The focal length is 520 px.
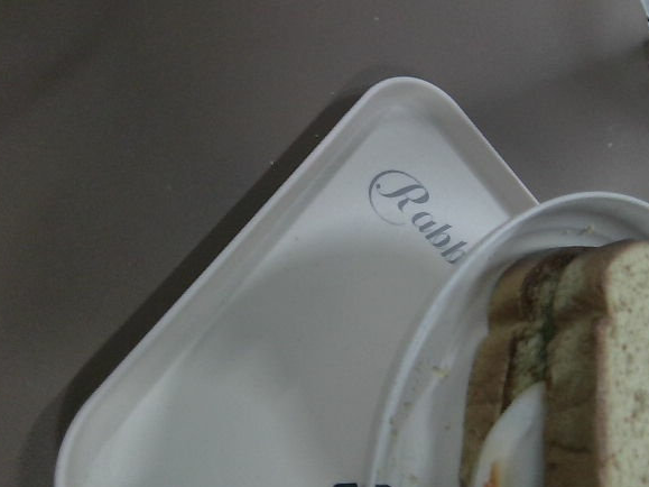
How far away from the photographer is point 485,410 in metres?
0.17

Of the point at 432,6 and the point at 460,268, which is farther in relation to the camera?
the point at 432,6

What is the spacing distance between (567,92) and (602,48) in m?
0.05

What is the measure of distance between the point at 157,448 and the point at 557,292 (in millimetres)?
143

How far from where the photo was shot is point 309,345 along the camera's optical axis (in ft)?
0.67

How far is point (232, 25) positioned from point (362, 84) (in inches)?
2.40

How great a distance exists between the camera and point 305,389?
20.2 centimetres

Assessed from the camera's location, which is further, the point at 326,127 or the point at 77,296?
the point at 326,127

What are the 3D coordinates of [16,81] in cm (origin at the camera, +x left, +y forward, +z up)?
(10.2, 17.2, 5.4)

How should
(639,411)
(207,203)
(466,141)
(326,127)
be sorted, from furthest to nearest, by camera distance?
(466,141)
(326,127)
(207,203)
(639,411)

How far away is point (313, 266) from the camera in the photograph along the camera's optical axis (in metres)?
0.21

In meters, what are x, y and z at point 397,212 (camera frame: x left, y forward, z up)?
(-0.032, 0.229, 0.014)

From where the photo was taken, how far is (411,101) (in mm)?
234

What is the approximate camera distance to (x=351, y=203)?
0.22 metres

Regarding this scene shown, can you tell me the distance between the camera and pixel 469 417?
0.582ft

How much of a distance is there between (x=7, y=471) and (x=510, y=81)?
272 millimetres

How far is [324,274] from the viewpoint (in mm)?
211

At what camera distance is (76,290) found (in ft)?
0.57

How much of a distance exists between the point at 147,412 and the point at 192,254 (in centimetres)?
5.6

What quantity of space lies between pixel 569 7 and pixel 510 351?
22.7 centimetres

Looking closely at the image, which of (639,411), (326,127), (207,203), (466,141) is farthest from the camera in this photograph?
(466,141)

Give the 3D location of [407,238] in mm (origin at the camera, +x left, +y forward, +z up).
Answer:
(-37, 230, 2)

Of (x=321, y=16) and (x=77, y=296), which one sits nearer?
(x=77, y=296)
